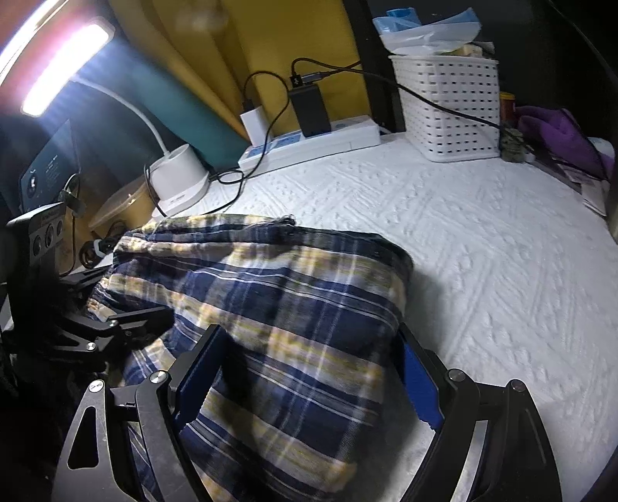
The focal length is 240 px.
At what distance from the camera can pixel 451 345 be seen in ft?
0.328

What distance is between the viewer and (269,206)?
0.774ft

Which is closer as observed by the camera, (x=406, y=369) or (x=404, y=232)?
(x=406, y=369)

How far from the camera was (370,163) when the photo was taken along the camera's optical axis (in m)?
0.232

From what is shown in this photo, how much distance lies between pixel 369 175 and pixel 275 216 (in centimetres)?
10.0

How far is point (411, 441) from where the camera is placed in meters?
0.078

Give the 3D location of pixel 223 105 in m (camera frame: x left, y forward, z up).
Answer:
(0.114, 0.258, 0.217)

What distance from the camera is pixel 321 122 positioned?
0.256 metres

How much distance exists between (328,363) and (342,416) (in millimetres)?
22

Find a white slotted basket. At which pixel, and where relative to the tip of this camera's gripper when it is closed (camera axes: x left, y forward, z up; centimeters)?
(448, 104), offset (-12.6, 2.1, 18.1)

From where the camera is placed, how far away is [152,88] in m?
0.190

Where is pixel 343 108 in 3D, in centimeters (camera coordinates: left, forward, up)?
(-5.1, 27.6, 21.5)

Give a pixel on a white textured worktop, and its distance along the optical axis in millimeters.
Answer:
[482,239], 130 millimeters

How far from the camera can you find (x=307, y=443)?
0.074 m

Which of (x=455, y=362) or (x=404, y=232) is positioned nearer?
(x=455, y=362)

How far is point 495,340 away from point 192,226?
19.5 cm

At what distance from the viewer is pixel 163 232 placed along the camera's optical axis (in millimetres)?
154

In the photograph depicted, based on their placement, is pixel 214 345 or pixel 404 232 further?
pixel 404 232

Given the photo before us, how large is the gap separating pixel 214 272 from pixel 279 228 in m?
0.047
